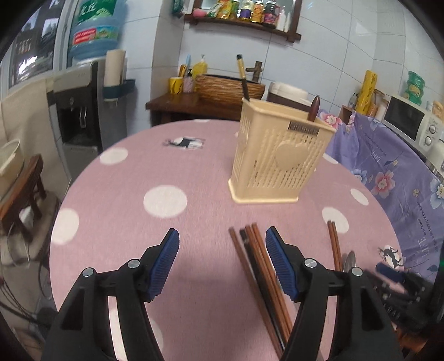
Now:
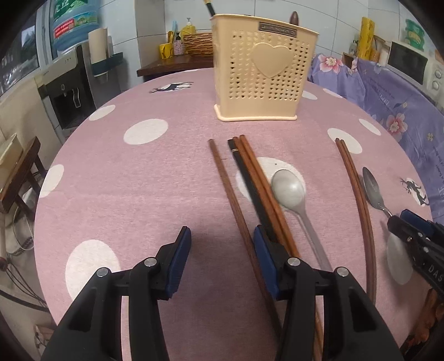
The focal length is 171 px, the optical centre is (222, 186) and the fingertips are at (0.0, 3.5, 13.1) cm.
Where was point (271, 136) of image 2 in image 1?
[276, 223]
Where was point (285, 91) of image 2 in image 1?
[294, 180]
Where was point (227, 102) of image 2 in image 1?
[244, 188]
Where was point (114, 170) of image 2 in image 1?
[141, 242]
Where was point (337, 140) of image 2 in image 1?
[328, 222]
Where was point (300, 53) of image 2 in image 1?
[316, 149]
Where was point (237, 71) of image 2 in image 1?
[259, 164]
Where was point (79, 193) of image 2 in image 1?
[105, 257]
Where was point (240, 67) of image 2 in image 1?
[262, 161]
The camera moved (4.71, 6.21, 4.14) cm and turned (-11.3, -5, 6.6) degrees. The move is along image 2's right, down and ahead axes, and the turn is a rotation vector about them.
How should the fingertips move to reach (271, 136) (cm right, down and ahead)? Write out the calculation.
Same point in image 1: (276, 223)
Lens distortion: too large to triangulate
Estimated depth ≈ 21.4 cm
Right of the camera ≈ 6.5 cm
Down from the camera ≈ -6.6 cm
Offset = (right, down, depth) − fingertips = (6.5, -6.6, 21.4) − (0.0, 3.5, 13.1) = (6.5, -10.1, 8.3) cm
Between the fingers? no
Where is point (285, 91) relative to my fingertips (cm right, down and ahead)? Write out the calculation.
Same point in image 1: (294, 180)
Lens distortion: too large to triangulate
Estimated depth ≈ 20.8 cm
Right of the camera ≈ 9.1 cm
Down from the camera ≈ -13.8 cm
Offset = (right, down, depth) − fingertips = (9.1, -13.8, 20.8) − (0.0, 3.5, 13.1) = (9.1, -17.3, 7.7) cm
Between the fingers? no
